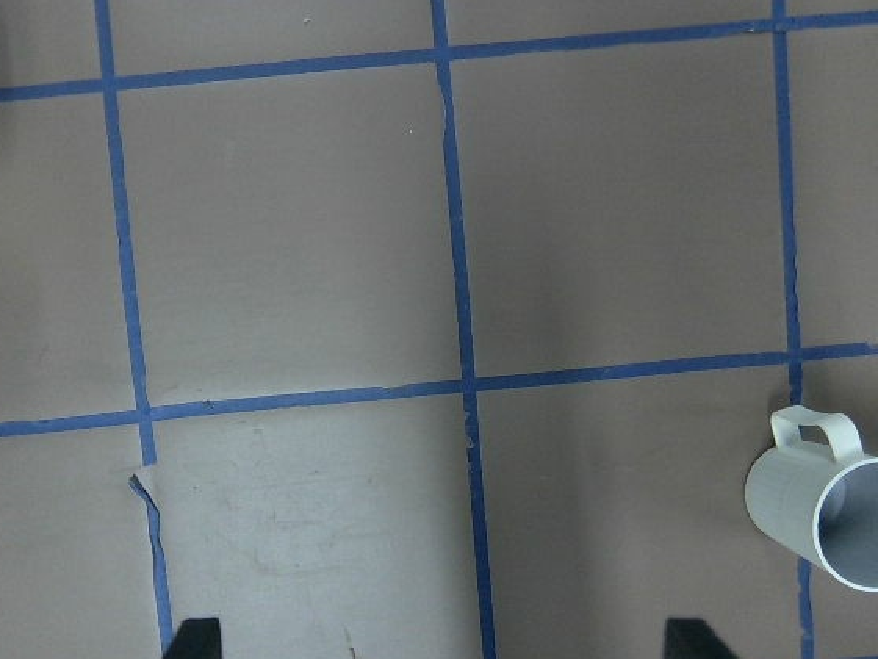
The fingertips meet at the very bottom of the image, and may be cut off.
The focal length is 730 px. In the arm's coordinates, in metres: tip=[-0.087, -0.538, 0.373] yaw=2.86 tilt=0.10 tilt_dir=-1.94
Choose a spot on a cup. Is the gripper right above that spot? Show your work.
Cup: at (809, 490)
Spot straight below the gripper: (398, 445)
Error right in the picture ≈ 0.259 m
Error up in the picture ≈ -0.026 m
Picture right, in the arm's axes = (cos(yaw), sin(yaw)) = (cos(2.86), sin(2.86)) = (-0.961, 0.278)
Picture up, in the arm's axes = (-sin(yaw), cos(yaw)) = (-0.278, -0.961)
Move = error right × picture right + error up × picture up = 0.259 × (-0.961, 0.278) + (-0.026) × (-0.278, -0.961) = (-0.242, 0.097) m
Target = tip + move = (-0.087, -0.538) + (-0.242, 0.097) = (-0.329, -0.441) m
Distance to move = √((-0.242)² + 0.097²) = 0.261 m
Lined up (within 0.02 m)? 0.261 ≥ 0.02, so no
